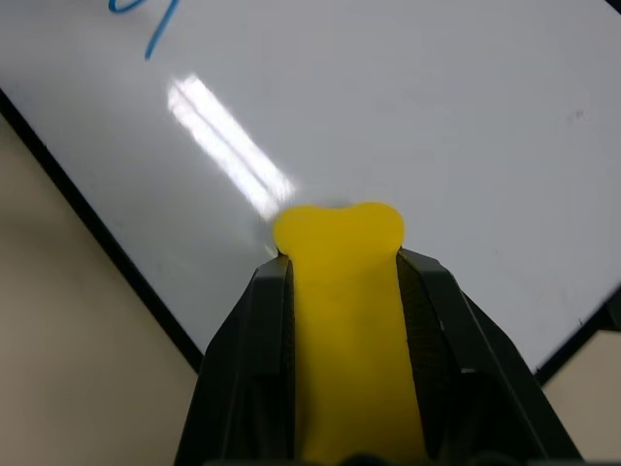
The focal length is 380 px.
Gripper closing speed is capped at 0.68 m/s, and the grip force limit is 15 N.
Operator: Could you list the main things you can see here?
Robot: Whiteboard, yellow object, black gripper fingers, blue marks
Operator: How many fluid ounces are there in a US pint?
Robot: There are 16 US fluid ounces in a US pint.
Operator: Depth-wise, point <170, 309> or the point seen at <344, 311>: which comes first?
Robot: It's the point seen at <344, 311>.
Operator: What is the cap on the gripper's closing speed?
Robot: The gripper's closing speed is capped at 0.68 m/s.
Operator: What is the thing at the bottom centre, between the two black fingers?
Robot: A smooth yellow object with a rounded, two-lobed end
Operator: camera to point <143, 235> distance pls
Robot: It's 4.8 in away.
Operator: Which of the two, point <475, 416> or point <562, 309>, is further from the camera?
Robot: It's point <562, 309>.
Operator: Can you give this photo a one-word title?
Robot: Whiteboard
